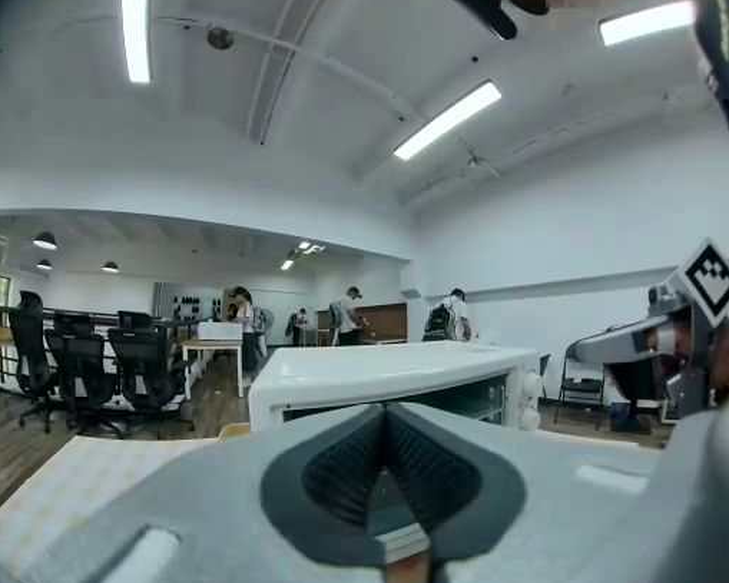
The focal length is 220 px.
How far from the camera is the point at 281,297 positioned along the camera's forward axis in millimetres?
4912

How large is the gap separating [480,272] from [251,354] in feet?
11.55

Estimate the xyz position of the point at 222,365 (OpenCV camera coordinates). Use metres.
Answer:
(-2.880, 1.468, 3.843)

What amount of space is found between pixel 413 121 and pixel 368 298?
344.7cm

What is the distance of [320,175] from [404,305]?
8.449 ft

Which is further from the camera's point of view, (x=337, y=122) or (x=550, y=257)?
(x=337, y=122)

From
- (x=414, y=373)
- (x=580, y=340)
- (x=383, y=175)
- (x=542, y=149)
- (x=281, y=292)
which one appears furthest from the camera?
(x=281, y=292)

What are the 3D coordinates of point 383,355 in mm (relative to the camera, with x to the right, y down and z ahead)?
(27, 98, 318)

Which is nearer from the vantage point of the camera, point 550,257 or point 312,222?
point 550,257

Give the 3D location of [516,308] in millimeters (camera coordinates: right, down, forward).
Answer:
(1921, 209, 2350)

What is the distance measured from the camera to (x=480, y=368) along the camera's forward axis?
24.9 centimetres

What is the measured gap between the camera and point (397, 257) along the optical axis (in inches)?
137.13

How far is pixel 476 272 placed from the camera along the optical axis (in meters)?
2.79

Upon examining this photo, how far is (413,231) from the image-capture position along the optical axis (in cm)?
369.4

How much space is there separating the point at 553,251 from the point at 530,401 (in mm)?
2597

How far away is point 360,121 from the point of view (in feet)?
7.36

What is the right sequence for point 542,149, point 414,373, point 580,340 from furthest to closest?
point 542,149 > point 580,340 > point 414,373

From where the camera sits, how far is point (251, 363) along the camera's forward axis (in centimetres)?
297.7

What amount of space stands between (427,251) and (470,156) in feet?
5.31

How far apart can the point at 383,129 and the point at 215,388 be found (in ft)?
13.45

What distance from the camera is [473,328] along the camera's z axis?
286.1 cm

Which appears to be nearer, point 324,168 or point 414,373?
point 414,373

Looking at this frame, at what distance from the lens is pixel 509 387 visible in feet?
0.89
